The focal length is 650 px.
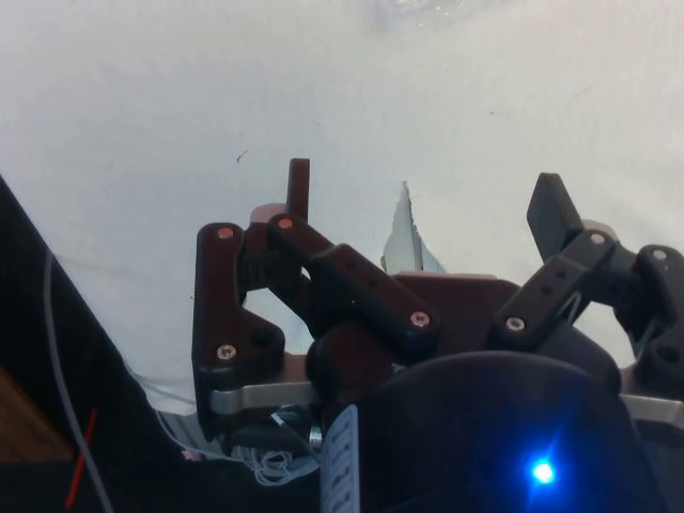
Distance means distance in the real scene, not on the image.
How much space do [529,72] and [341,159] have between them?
0.177m

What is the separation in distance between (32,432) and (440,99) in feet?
2.709

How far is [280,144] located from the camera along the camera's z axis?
0.587m

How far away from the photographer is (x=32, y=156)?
0.596 m

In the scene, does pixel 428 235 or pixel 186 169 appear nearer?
pixel 186 169

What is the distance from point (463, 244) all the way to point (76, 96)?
0.387 metres

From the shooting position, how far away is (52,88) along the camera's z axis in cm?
54.6

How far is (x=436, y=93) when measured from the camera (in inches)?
21.61

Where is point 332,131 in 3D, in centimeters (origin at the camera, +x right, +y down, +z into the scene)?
(-1.0, -12.1, 57.6)

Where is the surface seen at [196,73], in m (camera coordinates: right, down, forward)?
(-0.121, -0.160, 0.536)

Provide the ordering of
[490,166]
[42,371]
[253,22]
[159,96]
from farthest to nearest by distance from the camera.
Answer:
1. [42,371]
2. [490,166]
3. [159,96]
4. [253,22]

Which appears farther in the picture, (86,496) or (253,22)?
(86,496)

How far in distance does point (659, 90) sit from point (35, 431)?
3.142 ft

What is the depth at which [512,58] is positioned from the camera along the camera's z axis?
1.728 feet

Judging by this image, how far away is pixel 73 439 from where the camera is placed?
3.536ft

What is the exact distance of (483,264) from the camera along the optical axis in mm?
695

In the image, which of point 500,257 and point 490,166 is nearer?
point 490,166

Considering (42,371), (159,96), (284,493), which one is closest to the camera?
(159,96)

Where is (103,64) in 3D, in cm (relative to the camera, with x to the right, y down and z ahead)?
(-19.5, -16.5, 53.1)

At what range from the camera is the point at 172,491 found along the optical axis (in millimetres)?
1024

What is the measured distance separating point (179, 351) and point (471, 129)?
45.6cm

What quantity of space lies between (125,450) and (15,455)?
6.74 inches

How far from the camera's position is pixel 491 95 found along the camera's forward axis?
55.1cm
